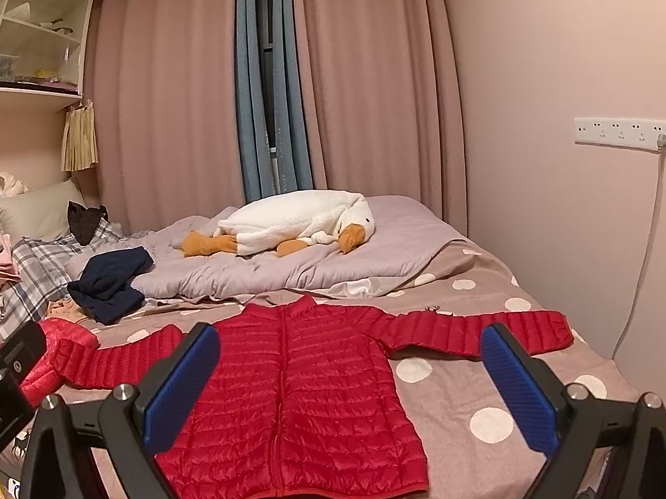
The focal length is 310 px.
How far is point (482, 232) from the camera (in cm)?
158.3
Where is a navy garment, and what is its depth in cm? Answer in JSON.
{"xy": [103, 293], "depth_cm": 74.0}
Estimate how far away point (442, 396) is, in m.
0.443
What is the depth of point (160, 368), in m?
0.080
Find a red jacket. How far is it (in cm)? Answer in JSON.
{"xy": [300, 409], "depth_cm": 38.6}
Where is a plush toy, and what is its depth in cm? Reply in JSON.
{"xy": [291, 222], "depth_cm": 100.7}
